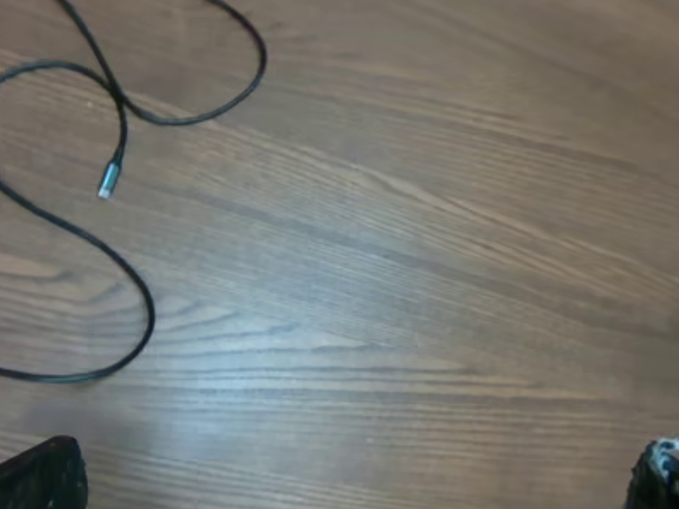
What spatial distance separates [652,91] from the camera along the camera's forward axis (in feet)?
2.283

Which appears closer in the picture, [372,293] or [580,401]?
[372,293]

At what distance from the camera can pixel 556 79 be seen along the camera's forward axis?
0.647 m

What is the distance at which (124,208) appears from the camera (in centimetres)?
45.9

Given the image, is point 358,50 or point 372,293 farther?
point 358,50

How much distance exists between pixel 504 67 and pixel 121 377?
505mm

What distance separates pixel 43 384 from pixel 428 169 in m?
0.384

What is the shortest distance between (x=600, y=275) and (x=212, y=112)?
43.5 centimetres

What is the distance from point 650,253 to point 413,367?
13.21 inches

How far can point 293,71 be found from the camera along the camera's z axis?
540mm

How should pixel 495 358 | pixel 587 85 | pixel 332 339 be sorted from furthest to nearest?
1. pixel 587 85
2. pixel 495 358
3. pixel 332 339

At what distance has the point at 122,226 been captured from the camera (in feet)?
1.493

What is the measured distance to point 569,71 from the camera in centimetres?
65.7

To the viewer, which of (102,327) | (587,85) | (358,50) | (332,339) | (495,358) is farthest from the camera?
(587,85)

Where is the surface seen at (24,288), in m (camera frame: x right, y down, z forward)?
(-0.233, 0.025, 0.422)

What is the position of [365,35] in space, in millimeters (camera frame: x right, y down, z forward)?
(27, -224, 577)

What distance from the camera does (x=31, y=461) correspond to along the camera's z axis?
0.269 ft

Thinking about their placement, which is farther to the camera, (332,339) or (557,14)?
(557,14)

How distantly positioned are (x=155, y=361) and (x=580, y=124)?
0.525m

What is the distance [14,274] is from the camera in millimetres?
422

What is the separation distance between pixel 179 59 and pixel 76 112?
10.1 centimetres

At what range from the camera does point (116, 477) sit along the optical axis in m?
0.409

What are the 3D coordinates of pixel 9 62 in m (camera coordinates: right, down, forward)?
(-0.263, -0.153, 0.459)
